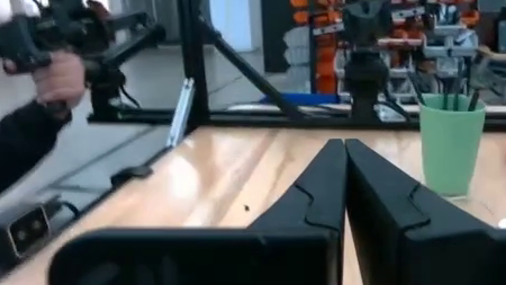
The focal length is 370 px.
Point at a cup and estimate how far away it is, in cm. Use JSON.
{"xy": [451, 127], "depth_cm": 46.3}
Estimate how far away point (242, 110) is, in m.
0.832
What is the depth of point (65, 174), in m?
2.509
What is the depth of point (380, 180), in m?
0.077
